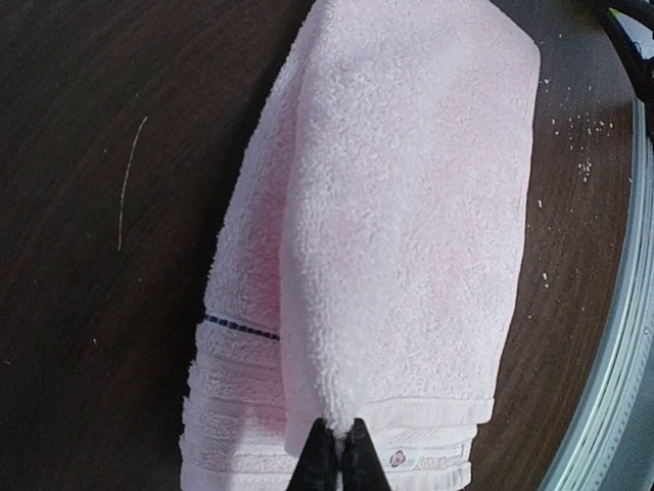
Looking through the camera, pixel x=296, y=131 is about 14 cm away.
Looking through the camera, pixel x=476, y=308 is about 17 cm away.
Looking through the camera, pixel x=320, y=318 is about 11 cm away.
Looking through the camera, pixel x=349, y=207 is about 13 cm away.
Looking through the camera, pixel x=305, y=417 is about 10 cm away.
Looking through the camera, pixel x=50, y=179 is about 10 cm away.
